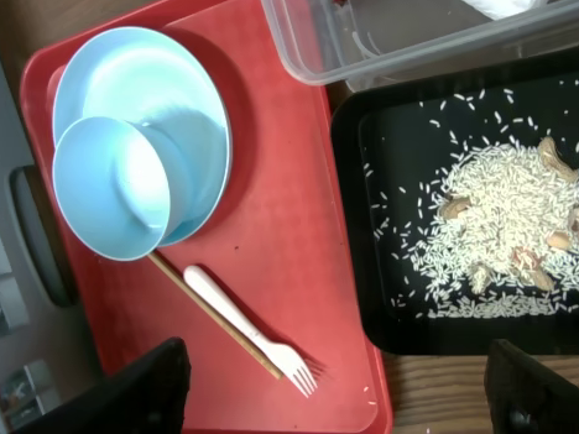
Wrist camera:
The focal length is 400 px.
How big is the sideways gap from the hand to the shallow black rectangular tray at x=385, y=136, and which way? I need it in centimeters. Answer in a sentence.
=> Taken left-right from the claw, the shallow black rectangular tray at x=385, y=136 is located 3.5 centimeters to the right.
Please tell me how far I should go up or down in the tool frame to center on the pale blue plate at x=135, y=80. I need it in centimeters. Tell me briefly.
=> Move 3.0 centimeters up.
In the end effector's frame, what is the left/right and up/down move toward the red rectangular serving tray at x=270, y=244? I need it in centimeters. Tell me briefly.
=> It's 5.8 centimeters to the left and 9.7 centimeters down.
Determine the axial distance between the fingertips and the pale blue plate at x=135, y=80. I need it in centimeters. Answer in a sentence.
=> The axial distance from the jaws to the pale blue plate at x=135, y=80 is 28.9 centimeters.
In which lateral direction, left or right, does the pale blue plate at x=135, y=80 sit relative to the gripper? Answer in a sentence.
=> The lateral correction needed for the pale blue plate at x=135, y=80 is to the left.
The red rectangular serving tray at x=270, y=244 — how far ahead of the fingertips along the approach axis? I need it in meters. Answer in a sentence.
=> Projected onto the approach axis, the distance from the fingertips to the red rectangular serving tray at x=270, y=244 comes to 0.228 meters.
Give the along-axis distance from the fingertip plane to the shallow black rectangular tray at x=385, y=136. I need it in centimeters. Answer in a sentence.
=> The axial distance from the jaws to the shallow black rectangular tray at x=385, y=136 is 22.2 centimeters.
